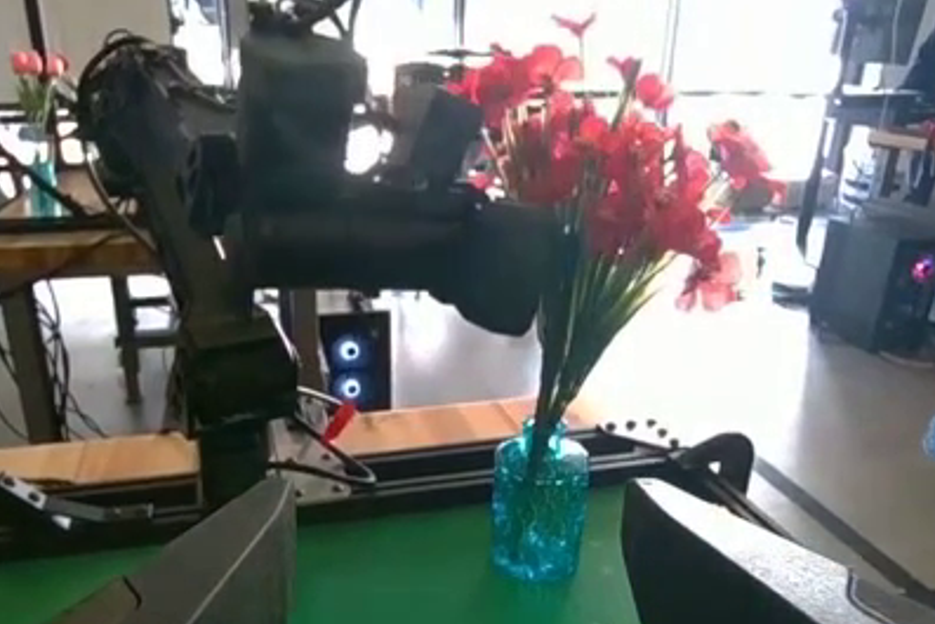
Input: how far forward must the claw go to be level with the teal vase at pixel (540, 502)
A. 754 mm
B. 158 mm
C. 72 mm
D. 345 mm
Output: D
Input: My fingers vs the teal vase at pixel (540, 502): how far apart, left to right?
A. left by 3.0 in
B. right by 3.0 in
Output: B
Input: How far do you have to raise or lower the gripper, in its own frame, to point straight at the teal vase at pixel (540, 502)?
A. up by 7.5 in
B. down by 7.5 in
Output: B
